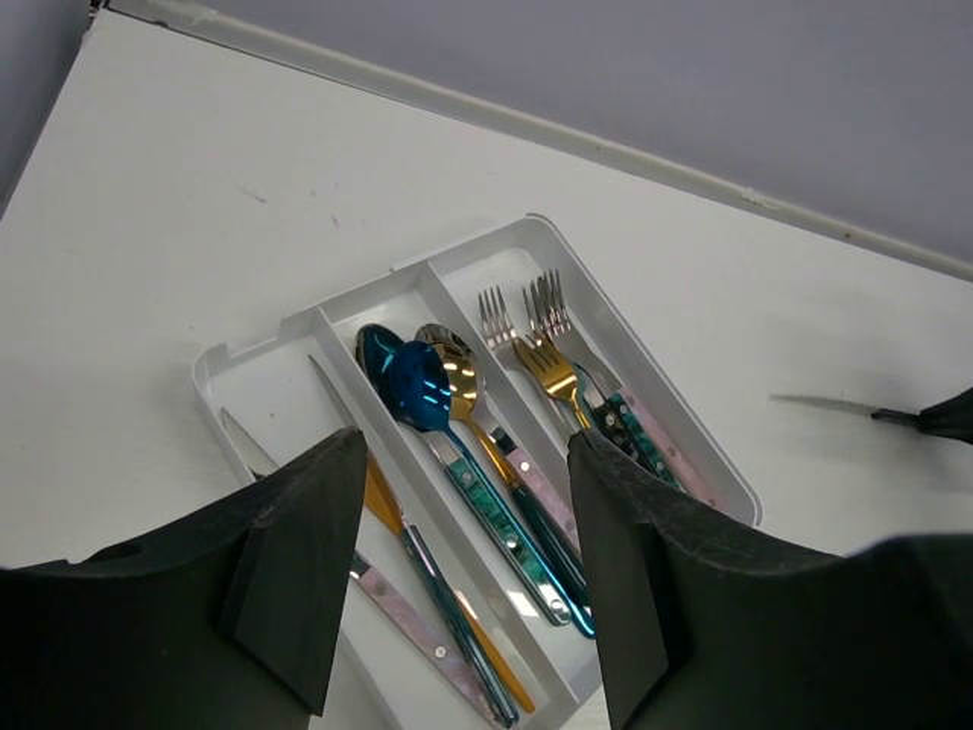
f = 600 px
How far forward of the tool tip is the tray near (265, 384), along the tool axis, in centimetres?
13.1 cm.
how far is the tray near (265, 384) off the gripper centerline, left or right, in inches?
4.9 in to the left.
